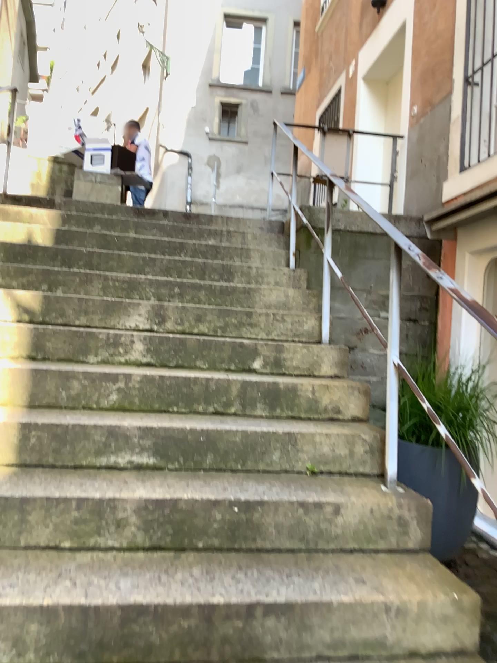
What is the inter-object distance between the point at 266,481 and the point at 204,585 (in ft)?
1.73

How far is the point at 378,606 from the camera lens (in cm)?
152

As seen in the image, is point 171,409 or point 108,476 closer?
point 108,476

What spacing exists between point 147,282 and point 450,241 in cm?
221

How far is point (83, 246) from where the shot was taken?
3750mm

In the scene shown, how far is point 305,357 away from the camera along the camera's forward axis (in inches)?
111

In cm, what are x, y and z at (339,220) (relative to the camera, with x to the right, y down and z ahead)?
(67, -82, 410)

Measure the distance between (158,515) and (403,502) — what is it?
0.84 metres

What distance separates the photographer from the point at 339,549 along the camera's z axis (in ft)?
5.97

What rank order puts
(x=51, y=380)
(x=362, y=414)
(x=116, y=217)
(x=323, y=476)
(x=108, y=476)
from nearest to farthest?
1. (x=108, y=476)
2. (x=323, y=476)
3. (x=51, y=380)
4. (x=362, y=414)
5. (x=116, y=217)

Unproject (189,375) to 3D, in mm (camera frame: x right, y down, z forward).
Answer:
(-279, 211, 2527)

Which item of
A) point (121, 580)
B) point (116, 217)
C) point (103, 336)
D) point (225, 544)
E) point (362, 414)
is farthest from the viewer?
point (116, 217)

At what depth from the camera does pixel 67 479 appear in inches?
73.7

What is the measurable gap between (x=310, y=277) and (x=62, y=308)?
5.76ft

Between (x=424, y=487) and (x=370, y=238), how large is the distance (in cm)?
204

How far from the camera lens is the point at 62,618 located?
4.54 ft

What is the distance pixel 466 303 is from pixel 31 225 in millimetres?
3458

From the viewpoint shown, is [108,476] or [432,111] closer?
[108,476]

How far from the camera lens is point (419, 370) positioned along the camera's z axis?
3.18m

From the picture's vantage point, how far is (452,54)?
14.0ft

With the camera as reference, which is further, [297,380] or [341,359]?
[341,359]

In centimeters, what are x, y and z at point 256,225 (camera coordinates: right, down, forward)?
(6, -90, 472)

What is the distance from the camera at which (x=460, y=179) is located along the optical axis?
3.98m
